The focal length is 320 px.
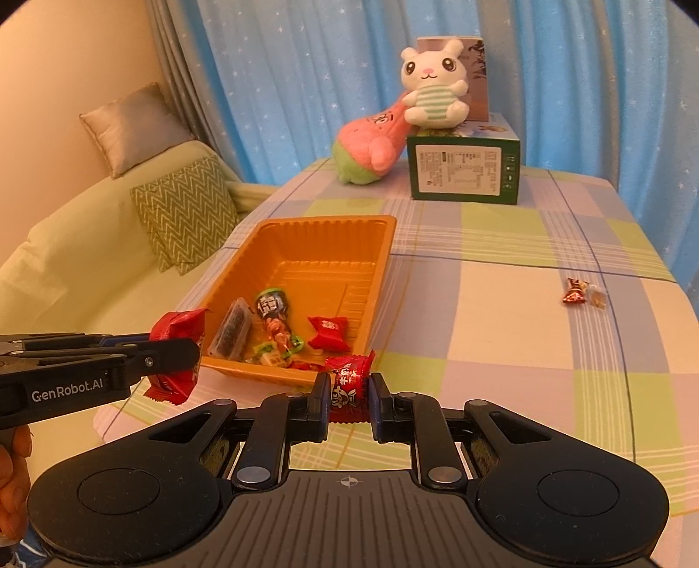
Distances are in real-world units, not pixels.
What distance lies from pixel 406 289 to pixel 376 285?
9.5 cm

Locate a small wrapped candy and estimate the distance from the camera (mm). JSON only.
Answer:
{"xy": [580, 294], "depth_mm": 338}

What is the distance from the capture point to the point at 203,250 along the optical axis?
1214mm

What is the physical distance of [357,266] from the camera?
473mm

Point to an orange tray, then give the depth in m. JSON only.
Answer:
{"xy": [323, 244], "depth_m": 0.479}

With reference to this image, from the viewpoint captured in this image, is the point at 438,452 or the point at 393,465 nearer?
the point at 438,452

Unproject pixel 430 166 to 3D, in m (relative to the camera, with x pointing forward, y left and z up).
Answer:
(0.535, -0.146, 0.243)

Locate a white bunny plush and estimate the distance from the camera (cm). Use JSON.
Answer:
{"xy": [435, 85], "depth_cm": 46.5}

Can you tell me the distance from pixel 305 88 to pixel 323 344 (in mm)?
1003

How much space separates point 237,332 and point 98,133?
1.396 meters

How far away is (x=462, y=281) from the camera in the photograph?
16.34 inches

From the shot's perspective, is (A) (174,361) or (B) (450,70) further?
(B) (450,70)

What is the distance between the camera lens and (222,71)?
1.048m

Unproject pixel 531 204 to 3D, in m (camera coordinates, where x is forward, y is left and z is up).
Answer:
(0.525, -0.341, 0.184)

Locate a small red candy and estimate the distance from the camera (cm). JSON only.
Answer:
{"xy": [347, 380], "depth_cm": 13.6}

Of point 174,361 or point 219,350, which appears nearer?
point 174,361

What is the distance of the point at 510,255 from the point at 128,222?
1.322m

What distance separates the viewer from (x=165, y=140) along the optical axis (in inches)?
46.23

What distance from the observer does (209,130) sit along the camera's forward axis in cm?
130.2

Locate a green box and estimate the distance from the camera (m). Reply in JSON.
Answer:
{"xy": [465, 168], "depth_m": 0.515}

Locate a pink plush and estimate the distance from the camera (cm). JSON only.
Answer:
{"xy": [371, 141], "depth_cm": 59.9}

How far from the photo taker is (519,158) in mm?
469

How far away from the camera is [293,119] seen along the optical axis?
3.592ft
